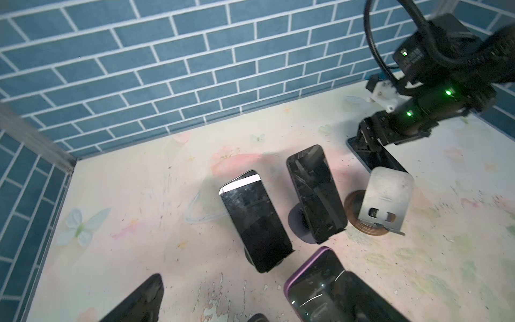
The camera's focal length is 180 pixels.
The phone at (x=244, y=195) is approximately 2.7 inches in width.
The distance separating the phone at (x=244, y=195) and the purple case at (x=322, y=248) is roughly 5.2 inches.
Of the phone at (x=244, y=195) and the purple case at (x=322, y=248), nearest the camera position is the purple case.
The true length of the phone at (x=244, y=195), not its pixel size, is 5.8 inches.
